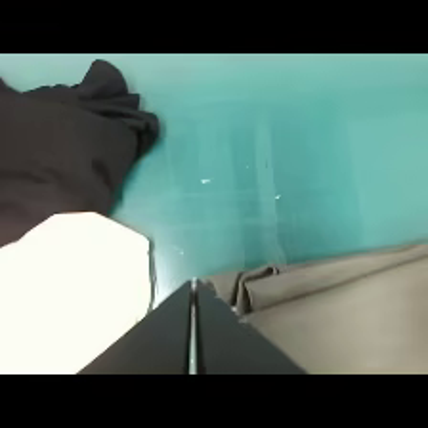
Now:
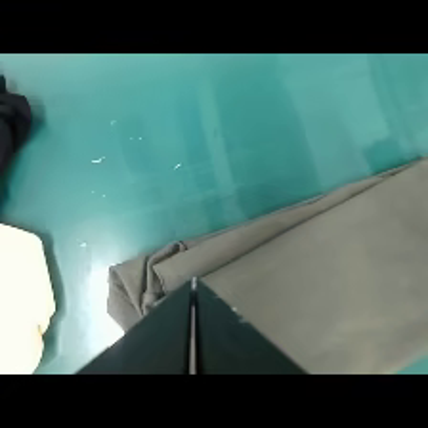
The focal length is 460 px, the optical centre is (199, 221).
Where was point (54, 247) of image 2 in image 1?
[154, 250]
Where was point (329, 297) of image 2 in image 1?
[407, 342]
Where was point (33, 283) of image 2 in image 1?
[135, 280]
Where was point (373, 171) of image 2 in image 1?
out of view
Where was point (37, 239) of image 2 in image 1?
[143, 242]
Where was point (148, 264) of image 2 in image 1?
[240, 281]
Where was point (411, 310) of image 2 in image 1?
out of view
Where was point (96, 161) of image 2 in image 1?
[206, 180]
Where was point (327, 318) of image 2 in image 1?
[403, 361]
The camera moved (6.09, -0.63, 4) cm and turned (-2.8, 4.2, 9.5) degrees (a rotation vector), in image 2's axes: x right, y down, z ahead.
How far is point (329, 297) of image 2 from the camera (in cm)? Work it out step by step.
Same point in image 1: (407, 342)
Lens distortion: small
Without the rotation = (407, 342) rotated by (2.8, -4.2, -9.5) degrees = (380, 283)
Disparity in x = 380 - 329 = 51 px
Pixels from centre = 380 - 199 = 181 px
Depth = (focal length * move right - pixels from centre * move ahead) / disparity = (460 * 6.09 - 181 * 4) / 51 = (2801.4 - 724) / 51 = 2077.4 / 51 = 40.7 cm
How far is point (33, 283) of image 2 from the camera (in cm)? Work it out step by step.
Same point in image 1: (135, 280)
Lens distortion: small
Without the rotation = (135, 280) rotated by (2.8, -4.2, -9.5) degrees = (110, 271)
Disparity in x = 110 - 33 = 77 px
Pixels from centre = 110 - 199 = -89 px
Depth = (focal length * move right - pixels from centre * move ahead) / disparity = (460 * 6.09 - (-89) * 4) / 77 = (2801.4 - (-356)) / 77 = 3157.4 / 77 = 41.0 cm
